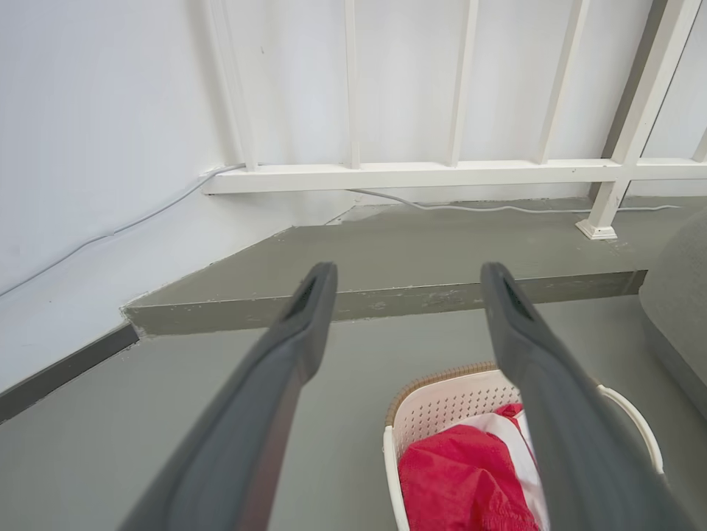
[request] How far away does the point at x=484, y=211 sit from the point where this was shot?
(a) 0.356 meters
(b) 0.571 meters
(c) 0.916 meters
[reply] c
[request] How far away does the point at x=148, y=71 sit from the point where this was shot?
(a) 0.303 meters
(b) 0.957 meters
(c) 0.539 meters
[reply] c
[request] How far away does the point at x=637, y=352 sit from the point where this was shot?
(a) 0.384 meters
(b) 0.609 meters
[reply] b
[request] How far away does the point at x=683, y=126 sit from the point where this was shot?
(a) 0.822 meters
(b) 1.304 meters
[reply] a
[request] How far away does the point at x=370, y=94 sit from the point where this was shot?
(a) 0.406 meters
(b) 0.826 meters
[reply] b
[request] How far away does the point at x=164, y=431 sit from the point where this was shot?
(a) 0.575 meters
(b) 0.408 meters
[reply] a
